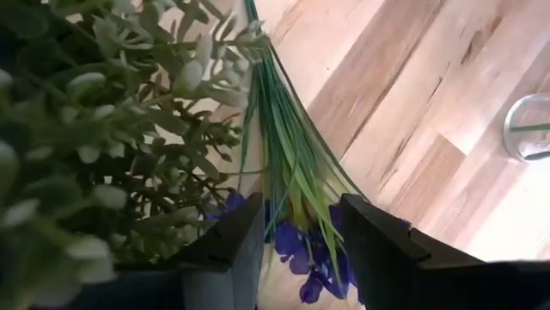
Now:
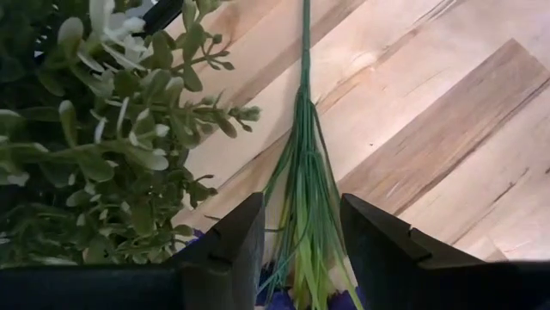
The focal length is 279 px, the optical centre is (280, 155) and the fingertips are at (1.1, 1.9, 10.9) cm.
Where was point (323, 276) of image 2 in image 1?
[320, 193]
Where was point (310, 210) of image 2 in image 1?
[292, 140]
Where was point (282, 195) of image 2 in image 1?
[259, 136]
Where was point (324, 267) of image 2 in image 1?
[319, 184]
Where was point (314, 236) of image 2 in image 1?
[304, 161]
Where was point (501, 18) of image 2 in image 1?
out of view
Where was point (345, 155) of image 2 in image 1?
[307, 82]
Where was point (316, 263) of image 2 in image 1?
[313, 185]
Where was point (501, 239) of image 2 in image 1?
[440, 124]
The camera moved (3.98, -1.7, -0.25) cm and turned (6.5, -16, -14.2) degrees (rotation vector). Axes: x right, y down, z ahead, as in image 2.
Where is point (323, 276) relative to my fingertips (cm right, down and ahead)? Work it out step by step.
In image 1: (320, 193)
Lens distortion: small
Without the rotation = (320, 193) rotated by (-6.5, 16, 14.2) degrees = (390, 250)
Shift in x = 390 - 323 = 67 px
Pixels from centre = 390 - 280 = 110 px
Depth = (focal length * move right - pixels from centre * move ahead) / shift = (279 * 3.98 - 110 * (-0.25)) / 67 = (1110.42 - (-27.5)) / 67 = 1137.92 / 67 = 17.0 cm
Right of the camera = (x - centre x) * depth / focal length = (323 - 280) * 17.0 / 279 = 2.6 cm
Down from the camera = (y - centre y) * depth / focal length = (276 - 155) * 17.0 / 279 = 7.4 cm
From the fingertips = (right, down, depth) - fingertips = (2.6, 7.4, 17.0) - (1.1, 1.9, 10.9) = (1.5, 5.5, 6.1) cm
Would closing now pinch that exact spot? no
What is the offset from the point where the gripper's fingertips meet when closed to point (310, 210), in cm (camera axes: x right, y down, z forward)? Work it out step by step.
In image 1: (292, 140)
Lens distortion: small
Without the rotation = (292, 140) rotated by (-6.5, 16, 14.2) degrees = (372, 185)
Shift in x = 372 - 310 = 62 px
Pixels from centre = 372 - 280 = 92 px
Depth = (focal length * move right - pixels from centre * move ahead) / shift = (279 * 3.98 - 92 * (-0.25)) / 62 = (1110.42 - (-23)) / 62 = 1133.42 / 62 = 18.3 cm
Right of the camera = (x - centre x) * depth / focal length = (310 - 280) * 18.3 / 279 = 2.0 cm
Down from the camera = (y - centre y) * depth / focal length = (210 - 155) * 18.3 / 279 = 3.6 cm
From the fingertips = (right, down, depth) - fingertips = (2.0, 3.6, 18.3) - (1.1, 1.9, 10.9) = (0.9, 1.7, 7.4) cm
Would closing now pinch that exact spot? no
